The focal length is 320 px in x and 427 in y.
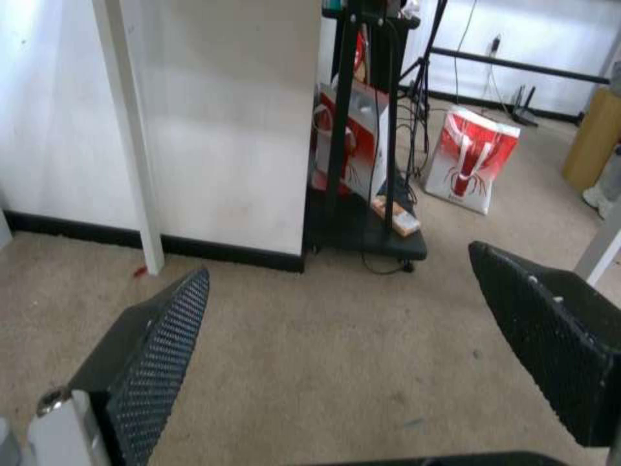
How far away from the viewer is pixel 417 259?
1.027m

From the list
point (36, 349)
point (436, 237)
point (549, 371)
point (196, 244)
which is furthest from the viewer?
point (436, 237)

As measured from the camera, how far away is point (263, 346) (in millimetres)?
790

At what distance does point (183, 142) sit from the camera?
82.0cm

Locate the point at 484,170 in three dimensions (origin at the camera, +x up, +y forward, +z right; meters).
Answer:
(0.217, 1.315, 0.725)

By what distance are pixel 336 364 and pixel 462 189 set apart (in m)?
0.936

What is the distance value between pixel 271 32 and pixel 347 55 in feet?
0.733

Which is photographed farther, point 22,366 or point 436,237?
point 436,237

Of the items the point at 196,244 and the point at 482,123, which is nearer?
the point at 196,244

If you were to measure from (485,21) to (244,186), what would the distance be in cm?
251.1

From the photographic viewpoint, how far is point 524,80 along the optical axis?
8.538 ft

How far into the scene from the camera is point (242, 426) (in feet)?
2.134

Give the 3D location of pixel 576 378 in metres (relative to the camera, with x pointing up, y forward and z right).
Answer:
(-0.025, 0.075, 0.063)

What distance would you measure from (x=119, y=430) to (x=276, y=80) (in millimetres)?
756

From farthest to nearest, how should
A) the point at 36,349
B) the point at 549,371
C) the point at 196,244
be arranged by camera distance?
the point at 196,244 > the point at 36,349 > the point at 549,371

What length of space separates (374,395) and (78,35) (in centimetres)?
93.5

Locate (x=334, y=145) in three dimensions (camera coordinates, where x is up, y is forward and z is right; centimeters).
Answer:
(21.0, 93.7, 6.9)

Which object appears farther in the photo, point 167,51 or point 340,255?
point 340,255

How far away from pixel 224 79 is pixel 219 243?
366 mm

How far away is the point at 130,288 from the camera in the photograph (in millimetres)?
853

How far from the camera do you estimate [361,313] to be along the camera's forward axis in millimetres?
909

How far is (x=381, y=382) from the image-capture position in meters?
0.766

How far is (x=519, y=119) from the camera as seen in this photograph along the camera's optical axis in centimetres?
254.2
